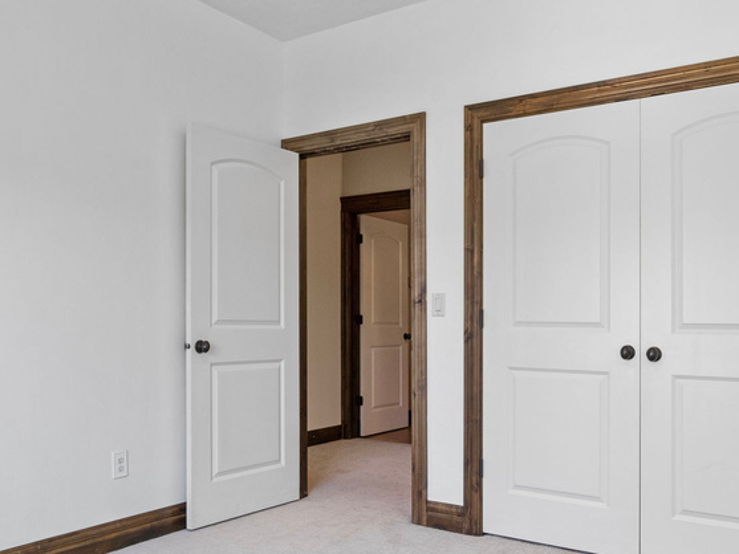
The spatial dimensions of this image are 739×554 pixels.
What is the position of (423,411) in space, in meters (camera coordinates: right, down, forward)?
(0.28, 0.69, 3.61)

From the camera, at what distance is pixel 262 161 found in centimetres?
397

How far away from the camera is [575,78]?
331 centimetres

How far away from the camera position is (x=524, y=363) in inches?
132

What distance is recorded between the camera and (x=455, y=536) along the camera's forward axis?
340 cm

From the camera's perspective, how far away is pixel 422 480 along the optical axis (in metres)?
3.59

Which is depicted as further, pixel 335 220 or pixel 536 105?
pixel 335 220

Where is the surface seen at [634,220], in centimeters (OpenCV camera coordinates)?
(113, -23, 310)

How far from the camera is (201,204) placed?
3.61 meters

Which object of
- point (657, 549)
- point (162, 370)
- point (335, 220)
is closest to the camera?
point (657, 549)

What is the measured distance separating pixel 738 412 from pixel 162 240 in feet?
8.77

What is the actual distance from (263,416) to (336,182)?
3104mm

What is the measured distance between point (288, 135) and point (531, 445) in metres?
2.26

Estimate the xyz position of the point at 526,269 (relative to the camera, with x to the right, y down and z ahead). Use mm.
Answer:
(731, -28, 3377)

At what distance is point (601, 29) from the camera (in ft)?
10.7

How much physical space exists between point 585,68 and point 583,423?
159cm

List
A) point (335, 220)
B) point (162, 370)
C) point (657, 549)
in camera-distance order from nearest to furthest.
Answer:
point (657, 549) < point (162, 370) < point (335, 220)

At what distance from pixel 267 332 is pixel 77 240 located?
1173 mm

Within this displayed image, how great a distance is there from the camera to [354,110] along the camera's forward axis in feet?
13.2

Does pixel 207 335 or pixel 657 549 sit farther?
pixel 207 335

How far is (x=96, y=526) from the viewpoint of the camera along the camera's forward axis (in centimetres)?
314

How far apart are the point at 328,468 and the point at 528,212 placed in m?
2.58

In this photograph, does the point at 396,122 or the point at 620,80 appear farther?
the point at 396,122
